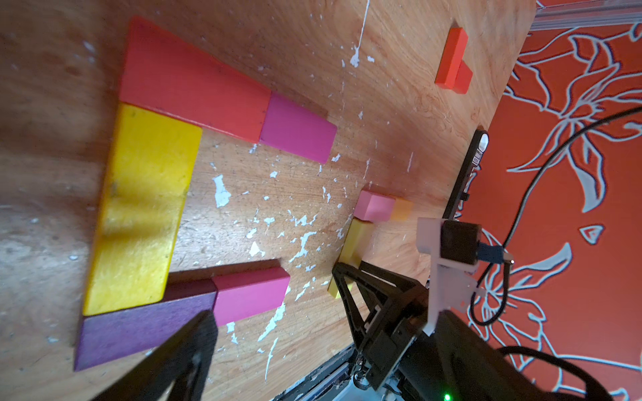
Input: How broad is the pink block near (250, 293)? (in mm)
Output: Maybe 32 mm.
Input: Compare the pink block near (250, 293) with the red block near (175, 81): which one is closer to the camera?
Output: Looks like the red block.
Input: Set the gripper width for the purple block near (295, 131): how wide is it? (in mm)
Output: The purple block near (295, 131): about 28 mm.
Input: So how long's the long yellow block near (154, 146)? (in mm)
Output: Around 88 mm long.
